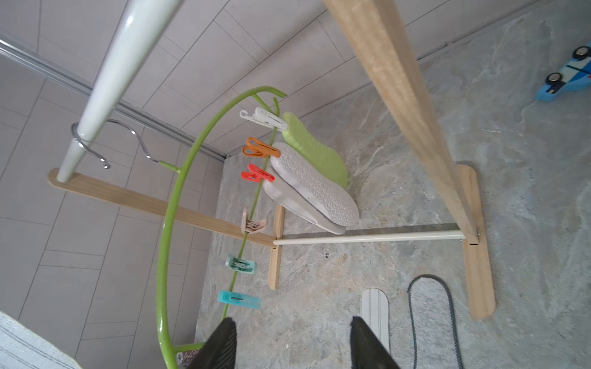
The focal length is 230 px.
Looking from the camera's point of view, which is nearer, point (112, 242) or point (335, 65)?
point (335, 65)

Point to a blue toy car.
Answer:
(568, 71)

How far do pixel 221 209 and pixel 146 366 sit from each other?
0.530m

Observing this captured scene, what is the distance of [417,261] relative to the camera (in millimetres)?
408

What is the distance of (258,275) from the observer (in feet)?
2.120

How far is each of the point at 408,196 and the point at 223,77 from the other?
1.796ft

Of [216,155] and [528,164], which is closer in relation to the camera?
[528,164]

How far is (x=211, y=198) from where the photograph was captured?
95.7 centimetres

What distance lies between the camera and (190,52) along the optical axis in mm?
573

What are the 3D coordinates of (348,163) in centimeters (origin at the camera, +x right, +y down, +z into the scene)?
(12.7, -4.5, 56.5)

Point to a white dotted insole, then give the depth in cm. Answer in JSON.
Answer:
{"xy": [312, 182], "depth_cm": 40.5}

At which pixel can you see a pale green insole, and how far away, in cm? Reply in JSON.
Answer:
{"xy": [312, 147], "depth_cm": 43.7}

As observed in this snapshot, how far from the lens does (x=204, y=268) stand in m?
0.888

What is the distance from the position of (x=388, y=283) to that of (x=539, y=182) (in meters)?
0.266

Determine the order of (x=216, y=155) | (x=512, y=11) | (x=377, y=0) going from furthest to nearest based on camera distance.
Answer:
1. (x=216, y=155)
2. (x=512, y=11)
3. (x=377, y=0)

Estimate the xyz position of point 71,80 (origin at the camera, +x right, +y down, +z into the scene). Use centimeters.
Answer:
(-65.7, -28.2, 66.0)

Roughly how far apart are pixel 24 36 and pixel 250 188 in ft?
2.188

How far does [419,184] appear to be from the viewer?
446 mm

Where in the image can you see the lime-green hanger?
(165,227)

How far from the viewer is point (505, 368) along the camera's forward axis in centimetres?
30.3

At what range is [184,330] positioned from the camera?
2.588 ft
